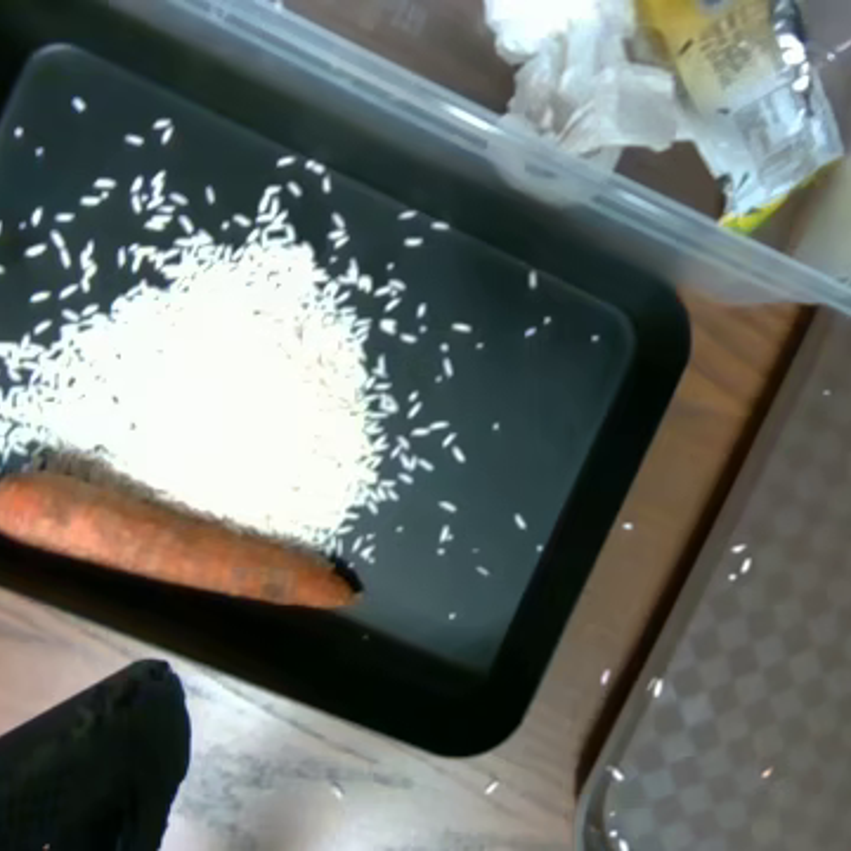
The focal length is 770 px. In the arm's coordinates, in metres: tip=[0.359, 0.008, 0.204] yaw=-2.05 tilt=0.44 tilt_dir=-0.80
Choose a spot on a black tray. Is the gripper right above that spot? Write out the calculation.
Black tray: at (421, 672)
Going straight down, the gripper lands at: (448, 492)
Offset right in the picture ≈ -0.011 m
Offset up in the picture ≈ -0.072 m
Picture right, in the arm's axes = (cos(yaw), sin(yaw)) = (cos(-2.05), sin(-2.05)) = (-0.461, -0.887)
Picture up, in the arm's axes = (-sin(yaw), cos(yaw)) = (0.887, -0.461)
Move = offset right · picture right + offset up · picture up = -0.011 · (-0.461, -0.887) + (-0.072) · (0.887, -0.461) = (-0.059, 0.043) m
New position = tip + move = (0.359, 0.008) + (-0.059, 0.043) = (0.300, 0.051) m
Length of the move = √((-0.059)² + 0.043²) = 0.073 m
Lined up (within 0.02 m)? 0.073 ≥ 0.02, so no
